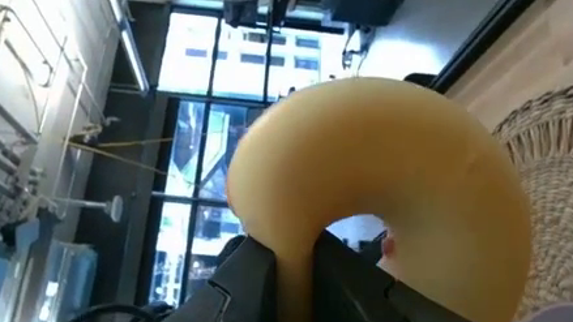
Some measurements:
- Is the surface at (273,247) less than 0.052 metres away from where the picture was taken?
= no
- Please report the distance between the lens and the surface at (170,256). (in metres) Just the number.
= 4.44
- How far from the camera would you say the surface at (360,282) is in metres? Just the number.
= 0.07
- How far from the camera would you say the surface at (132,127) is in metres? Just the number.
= 4.69
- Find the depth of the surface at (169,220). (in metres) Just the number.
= 4.53
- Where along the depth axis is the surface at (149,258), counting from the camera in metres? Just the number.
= 4.42
